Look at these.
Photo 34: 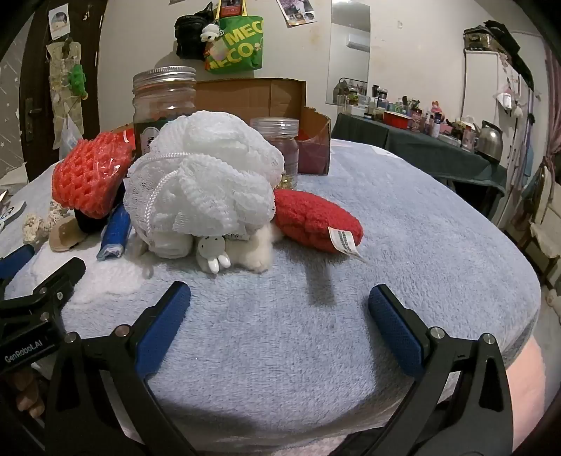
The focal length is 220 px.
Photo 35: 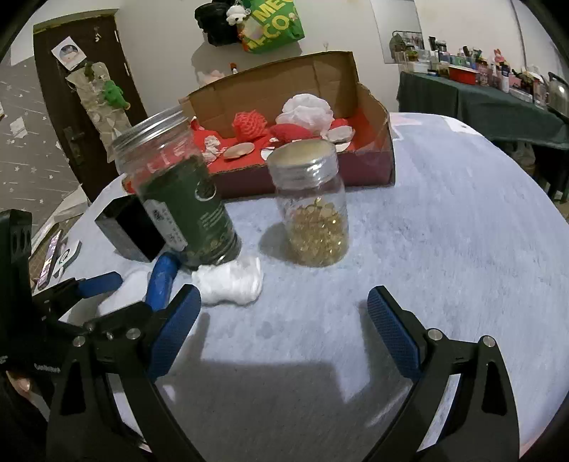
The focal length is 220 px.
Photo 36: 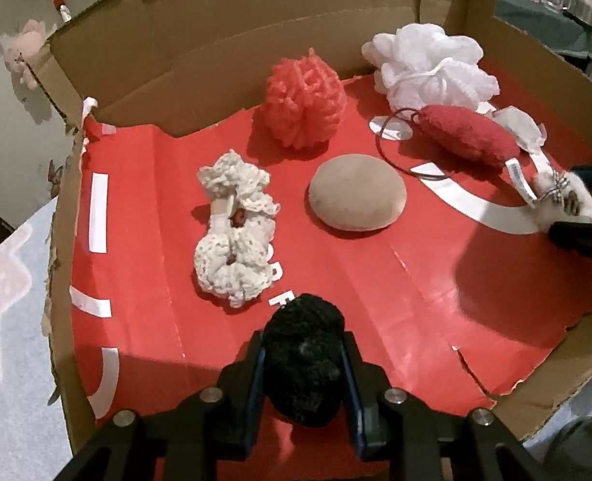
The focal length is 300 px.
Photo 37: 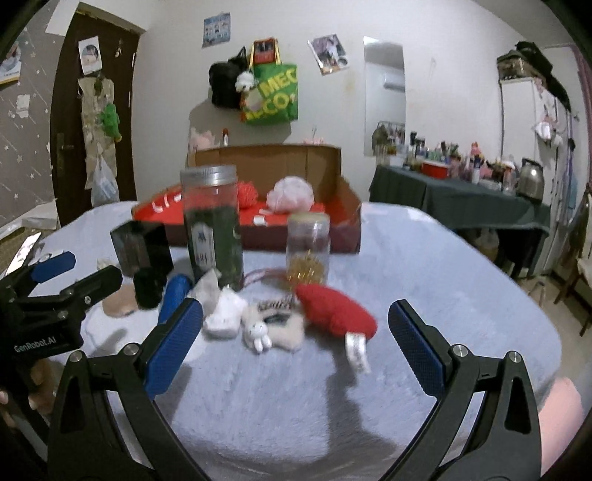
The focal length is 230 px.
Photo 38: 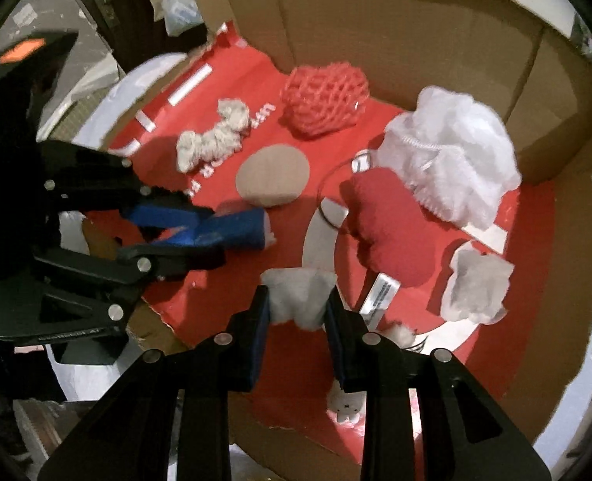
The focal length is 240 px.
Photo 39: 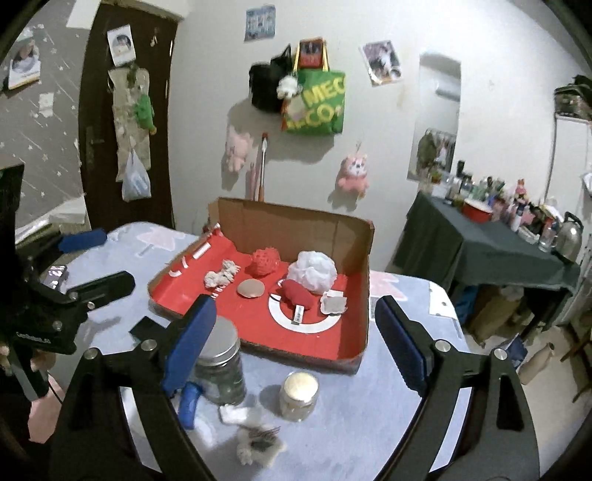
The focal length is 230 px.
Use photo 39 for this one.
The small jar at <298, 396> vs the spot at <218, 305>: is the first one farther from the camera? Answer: Nope.
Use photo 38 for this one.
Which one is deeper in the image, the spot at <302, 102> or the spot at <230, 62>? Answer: The spot at <230, 62>.
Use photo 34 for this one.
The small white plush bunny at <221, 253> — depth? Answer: 4.6 inches.
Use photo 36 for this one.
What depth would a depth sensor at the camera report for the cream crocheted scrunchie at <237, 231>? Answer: 5.2 inches.
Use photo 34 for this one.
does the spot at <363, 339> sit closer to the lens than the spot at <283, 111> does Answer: Yep.
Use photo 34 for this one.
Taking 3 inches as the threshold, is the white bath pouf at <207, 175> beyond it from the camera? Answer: Yep.
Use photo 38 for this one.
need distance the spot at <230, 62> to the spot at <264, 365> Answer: 11.1 inches.
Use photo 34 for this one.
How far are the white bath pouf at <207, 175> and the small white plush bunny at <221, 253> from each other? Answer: 1.7 inches.
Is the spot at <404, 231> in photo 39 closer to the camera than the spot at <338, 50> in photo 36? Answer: Nope.
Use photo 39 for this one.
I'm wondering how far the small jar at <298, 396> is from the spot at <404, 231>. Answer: 56.3 inches.
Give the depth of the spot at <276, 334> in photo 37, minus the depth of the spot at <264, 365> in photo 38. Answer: 1.2 inches.
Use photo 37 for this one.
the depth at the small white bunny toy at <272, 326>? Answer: 6.6 inches.
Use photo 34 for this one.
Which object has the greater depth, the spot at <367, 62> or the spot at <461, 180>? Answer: The spot at <367, 62>.
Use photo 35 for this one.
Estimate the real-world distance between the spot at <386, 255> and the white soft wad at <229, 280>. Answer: 4.2 inches.
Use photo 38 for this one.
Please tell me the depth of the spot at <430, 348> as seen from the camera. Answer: 4.6 inches.
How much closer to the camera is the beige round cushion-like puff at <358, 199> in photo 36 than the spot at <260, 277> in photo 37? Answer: 4.1 inches.
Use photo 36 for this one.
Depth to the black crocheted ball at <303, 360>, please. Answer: 3.6 inches.
